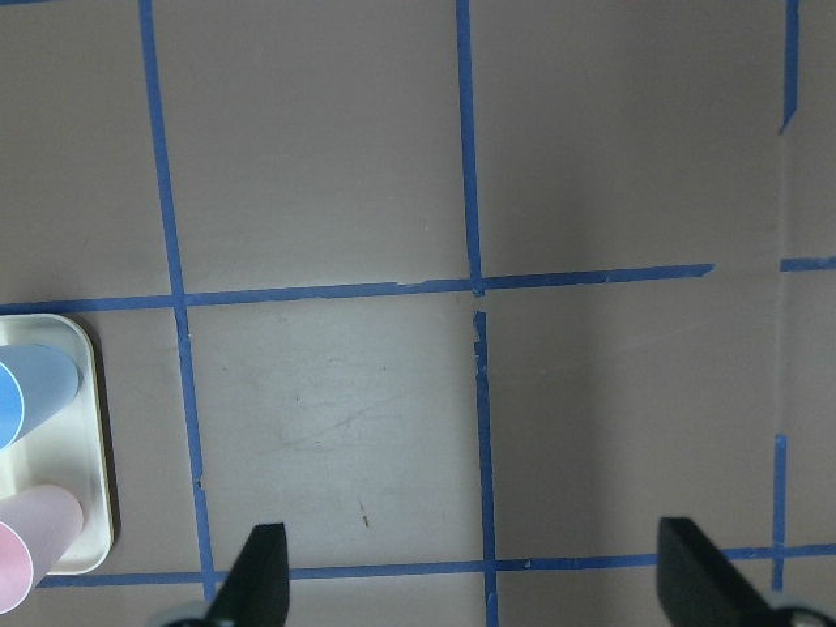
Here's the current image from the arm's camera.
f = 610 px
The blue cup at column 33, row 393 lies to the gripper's left.
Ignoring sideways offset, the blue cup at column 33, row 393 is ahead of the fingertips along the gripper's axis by 26.5 centimeters.
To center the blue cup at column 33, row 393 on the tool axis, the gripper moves 29.0 centimeters to the left and 2.8 centimeters down.
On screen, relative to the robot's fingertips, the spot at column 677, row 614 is lower.
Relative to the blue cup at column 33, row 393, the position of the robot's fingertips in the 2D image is lower.
